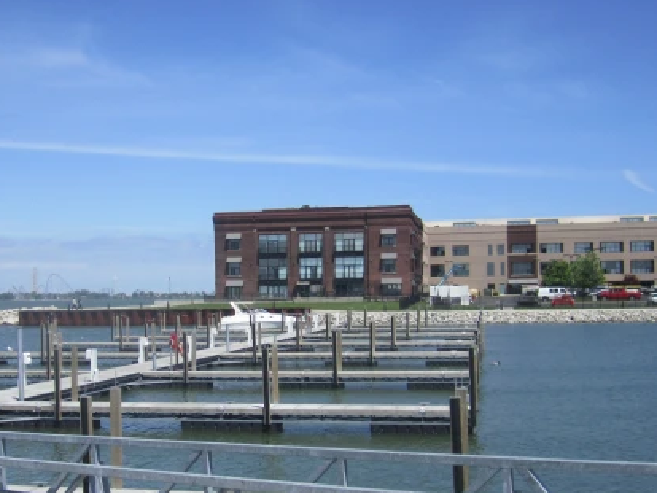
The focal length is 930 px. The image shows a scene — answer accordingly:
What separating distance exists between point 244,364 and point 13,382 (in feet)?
34.2

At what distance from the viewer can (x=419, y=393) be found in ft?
122

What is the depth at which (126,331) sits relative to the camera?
63.1 metres

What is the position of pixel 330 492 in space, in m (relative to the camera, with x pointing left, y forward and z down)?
(-0.01, 6.38, 1.71)

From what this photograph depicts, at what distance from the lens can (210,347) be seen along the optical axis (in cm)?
4645

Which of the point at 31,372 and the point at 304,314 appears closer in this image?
the point at 31,372

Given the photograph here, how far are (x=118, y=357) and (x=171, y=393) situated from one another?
11.8 meters

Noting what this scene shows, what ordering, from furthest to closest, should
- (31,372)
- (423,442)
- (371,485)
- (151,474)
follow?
(31,372)
(423,442)
(371,485)
(151,474)

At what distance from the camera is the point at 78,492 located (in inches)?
614

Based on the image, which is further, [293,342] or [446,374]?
[293,342]

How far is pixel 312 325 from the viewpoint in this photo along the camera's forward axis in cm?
6469

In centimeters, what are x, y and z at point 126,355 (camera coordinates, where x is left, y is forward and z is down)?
(1037, 4683, 562)

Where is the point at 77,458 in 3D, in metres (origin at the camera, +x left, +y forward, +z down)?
(3.07, 11.05, 2.60)

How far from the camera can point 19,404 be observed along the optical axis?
24937 millimetres

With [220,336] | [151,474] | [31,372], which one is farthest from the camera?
[220,336]

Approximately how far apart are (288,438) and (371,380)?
493 inches

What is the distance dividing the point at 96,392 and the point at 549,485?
1652 centimetres

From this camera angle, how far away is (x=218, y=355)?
4213 cm

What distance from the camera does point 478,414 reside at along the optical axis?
99.6ft

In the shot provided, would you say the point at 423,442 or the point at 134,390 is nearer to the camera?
the point at 423,442

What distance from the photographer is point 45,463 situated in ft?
28.2

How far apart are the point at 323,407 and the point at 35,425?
811cm

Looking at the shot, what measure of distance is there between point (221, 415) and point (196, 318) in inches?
1864
